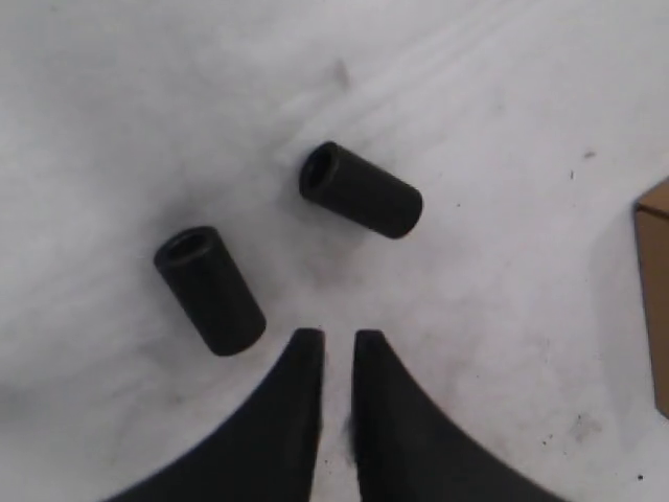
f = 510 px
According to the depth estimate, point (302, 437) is 7.6 centimeters from the camera.
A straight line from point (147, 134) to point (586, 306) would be 18.9 centimeters long.
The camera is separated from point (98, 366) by 14.3 centimeters.
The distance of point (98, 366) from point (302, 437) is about 8.9 centimeters.
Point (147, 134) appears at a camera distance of 12.6 centimeters.
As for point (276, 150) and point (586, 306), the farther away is point (586, 306).
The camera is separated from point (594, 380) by 24.5 centimeters.
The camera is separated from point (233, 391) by 16.4 centimeters.
